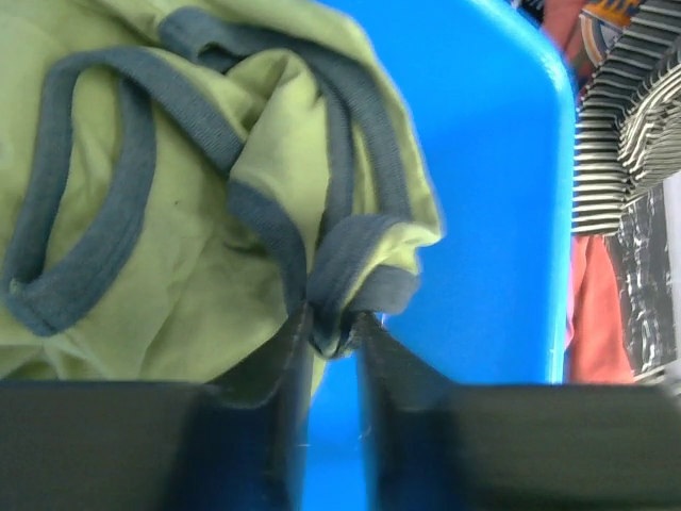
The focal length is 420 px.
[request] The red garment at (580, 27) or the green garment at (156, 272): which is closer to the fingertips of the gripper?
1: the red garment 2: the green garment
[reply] 2
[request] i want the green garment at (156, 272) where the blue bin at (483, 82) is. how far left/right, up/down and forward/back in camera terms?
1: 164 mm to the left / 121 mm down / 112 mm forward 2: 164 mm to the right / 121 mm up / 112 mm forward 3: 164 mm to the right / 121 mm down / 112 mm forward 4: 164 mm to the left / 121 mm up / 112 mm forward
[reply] 2
